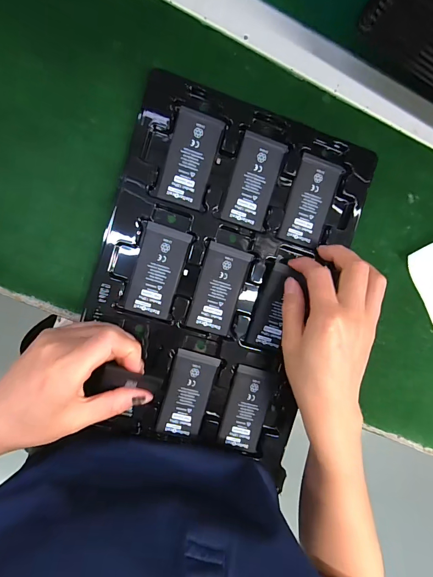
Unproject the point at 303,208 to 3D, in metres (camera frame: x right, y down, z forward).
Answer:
(0.086, -0.079, 0.327)

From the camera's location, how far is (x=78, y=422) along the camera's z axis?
0.252m

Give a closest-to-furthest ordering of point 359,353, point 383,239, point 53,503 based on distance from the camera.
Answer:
point 53,503, point 359,353, point 383,239

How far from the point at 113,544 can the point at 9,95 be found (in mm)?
353

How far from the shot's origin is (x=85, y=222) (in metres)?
0.305

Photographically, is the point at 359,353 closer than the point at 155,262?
Yes

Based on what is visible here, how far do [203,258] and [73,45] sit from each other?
8.48 inches

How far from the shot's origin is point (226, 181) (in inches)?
12.46

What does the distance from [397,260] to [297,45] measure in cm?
23.3

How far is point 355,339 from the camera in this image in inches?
10.69

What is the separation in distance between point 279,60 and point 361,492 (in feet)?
1.383

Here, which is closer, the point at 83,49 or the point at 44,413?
the point at 44,413

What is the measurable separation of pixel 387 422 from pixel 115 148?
40.0 centimetres

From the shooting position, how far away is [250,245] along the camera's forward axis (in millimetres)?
324

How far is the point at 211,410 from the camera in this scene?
333 millimetres

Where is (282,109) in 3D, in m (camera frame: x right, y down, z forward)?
(0.063, -0.170, 0.317)

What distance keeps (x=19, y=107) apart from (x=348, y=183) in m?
0.308

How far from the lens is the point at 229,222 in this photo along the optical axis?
320 millimetres

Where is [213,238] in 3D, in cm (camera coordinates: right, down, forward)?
(-0.3, -4.8, 31.9)

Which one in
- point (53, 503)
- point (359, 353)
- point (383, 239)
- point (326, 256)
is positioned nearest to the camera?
point (53, 503)

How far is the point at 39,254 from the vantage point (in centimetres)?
30.6

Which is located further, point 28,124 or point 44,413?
point 28,124

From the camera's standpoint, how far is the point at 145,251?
31.2 cm
